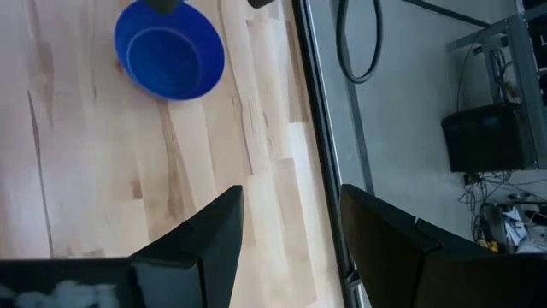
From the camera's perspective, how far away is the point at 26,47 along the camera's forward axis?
0.28 m

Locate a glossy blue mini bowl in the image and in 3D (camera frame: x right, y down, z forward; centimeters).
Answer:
[169, 50], at (-13.1, -13.2, 35.2)

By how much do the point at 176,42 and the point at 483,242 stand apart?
10.860 ft

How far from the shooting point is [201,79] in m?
0.36

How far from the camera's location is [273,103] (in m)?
0.43

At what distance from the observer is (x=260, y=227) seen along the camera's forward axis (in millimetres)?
395

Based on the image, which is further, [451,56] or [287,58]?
[451,56]

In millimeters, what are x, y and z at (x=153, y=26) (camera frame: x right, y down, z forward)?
(-147, -156, 340)

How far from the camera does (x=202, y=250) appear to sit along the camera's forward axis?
0.06 metres

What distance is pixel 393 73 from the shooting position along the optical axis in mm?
2199

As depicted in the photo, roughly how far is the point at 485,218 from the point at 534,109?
1.16m

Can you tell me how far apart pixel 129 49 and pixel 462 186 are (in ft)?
9.85

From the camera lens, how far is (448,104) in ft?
8.54

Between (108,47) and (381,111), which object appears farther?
(381,111)

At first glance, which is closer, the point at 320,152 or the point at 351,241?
the point at 351,241

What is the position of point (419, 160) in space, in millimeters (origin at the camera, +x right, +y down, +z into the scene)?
(1183, 53, 2244)

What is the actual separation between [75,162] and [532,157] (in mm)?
2786

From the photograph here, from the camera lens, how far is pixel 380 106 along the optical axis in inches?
80.77
